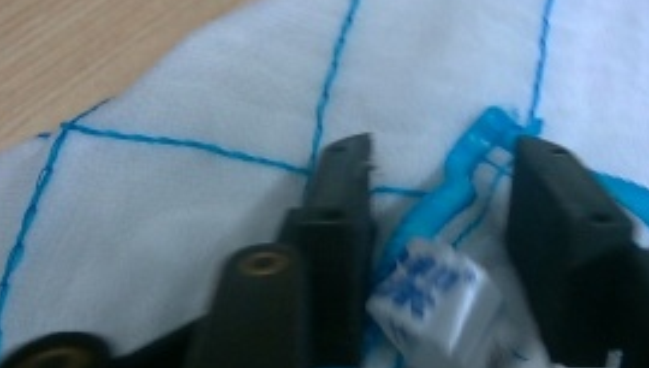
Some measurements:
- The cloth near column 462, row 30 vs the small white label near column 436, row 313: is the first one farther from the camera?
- yep
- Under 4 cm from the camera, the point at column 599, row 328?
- nope
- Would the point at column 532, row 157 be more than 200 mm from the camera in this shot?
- nope
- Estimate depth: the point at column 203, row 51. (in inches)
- 4.9 in
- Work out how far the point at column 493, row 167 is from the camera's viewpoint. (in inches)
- 4.0 in
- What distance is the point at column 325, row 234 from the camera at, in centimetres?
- 7.5 cm
